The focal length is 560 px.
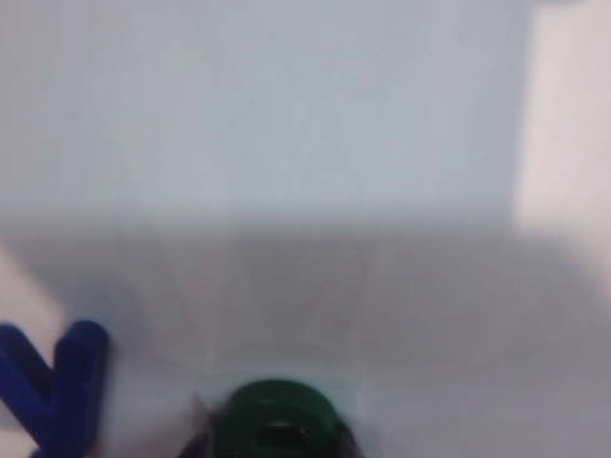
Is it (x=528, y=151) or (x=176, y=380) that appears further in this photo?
(x=176, y=380)

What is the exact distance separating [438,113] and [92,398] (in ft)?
0.256

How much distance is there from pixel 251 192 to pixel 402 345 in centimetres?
3.6

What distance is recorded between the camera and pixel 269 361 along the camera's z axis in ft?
0.328

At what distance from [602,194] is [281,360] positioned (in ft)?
0.191

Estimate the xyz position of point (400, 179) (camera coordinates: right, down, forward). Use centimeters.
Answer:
(1.4, -0.8, 8.6)

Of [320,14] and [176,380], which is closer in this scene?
[320,14]

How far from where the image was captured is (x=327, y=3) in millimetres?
78

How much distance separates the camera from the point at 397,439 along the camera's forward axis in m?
0.102

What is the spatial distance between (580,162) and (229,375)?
0.068m

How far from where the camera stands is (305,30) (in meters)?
0.080

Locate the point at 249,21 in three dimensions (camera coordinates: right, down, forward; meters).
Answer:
(-0.008, -0.029, 0.080)

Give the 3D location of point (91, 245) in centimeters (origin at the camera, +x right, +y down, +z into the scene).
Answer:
(-3.6, 0.3, 9.6)

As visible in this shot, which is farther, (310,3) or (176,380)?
(176,380)

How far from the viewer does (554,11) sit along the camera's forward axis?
7.5 cm

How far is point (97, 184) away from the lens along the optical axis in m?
0.092

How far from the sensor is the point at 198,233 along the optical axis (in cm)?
9.3

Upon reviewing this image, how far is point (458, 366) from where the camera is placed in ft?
0.314

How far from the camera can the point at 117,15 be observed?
8.2 centimetres

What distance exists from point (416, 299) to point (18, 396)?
0.236 ft
